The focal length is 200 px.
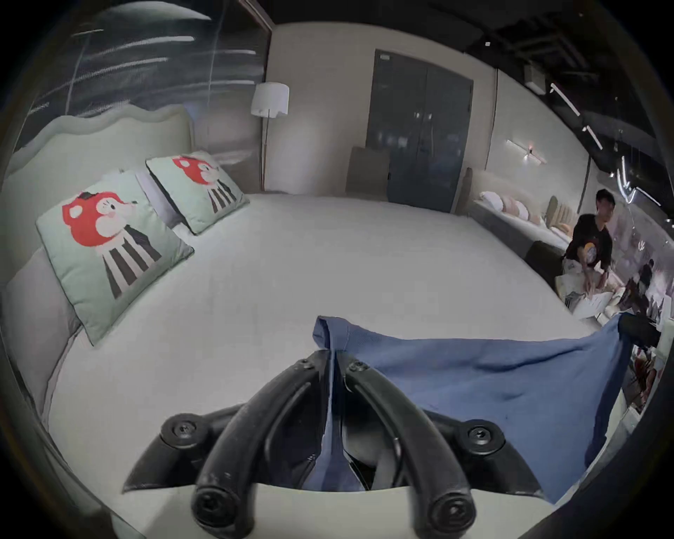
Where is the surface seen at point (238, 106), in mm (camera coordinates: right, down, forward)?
(-1002, -1646, 1405)

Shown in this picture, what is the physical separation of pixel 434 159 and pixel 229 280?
9.536 ft

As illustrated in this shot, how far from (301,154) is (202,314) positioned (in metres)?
2.520

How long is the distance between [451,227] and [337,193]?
6.351 feet

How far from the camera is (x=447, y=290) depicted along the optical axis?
47.8 centimetres

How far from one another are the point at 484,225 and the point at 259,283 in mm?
2661

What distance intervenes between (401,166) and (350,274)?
2.502 metres

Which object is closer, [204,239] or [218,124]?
[204,239]

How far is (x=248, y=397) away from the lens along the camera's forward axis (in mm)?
229

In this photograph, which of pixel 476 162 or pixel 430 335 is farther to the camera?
pixel 476 162

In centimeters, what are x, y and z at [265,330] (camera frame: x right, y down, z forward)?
(-13.0, 11.1, 33.5)

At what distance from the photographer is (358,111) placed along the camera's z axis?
1987 millimetres

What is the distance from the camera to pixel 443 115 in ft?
6.295

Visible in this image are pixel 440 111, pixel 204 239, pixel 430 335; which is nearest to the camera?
pixel 430 335

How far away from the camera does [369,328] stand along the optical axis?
1.183 ft

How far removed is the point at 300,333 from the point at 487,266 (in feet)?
2.301

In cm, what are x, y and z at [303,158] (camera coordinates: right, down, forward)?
(-44.1, -144.7, 231.7)

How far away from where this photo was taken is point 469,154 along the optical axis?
2.173 metres

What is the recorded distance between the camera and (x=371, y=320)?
37.9 cm

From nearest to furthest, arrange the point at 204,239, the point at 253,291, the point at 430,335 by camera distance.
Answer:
the point at 430,335 → the point at 253,291 → the point at 204,239

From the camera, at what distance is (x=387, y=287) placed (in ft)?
1.536

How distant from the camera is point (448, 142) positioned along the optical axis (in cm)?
212.6

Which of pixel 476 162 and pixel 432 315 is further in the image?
pixel 476 162
